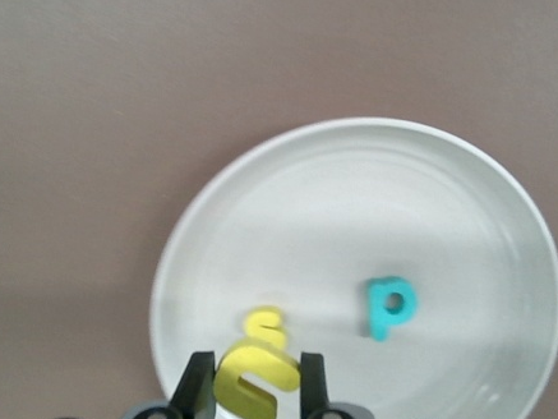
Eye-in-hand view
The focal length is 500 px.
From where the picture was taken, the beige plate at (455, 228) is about 24.7 centimetres away.
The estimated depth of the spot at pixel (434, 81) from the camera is 23.8 centimetres.
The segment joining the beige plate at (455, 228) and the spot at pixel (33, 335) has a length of 22.2 centimetres.
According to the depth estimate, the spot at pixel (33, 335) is 25.7 centimetres from the camera.
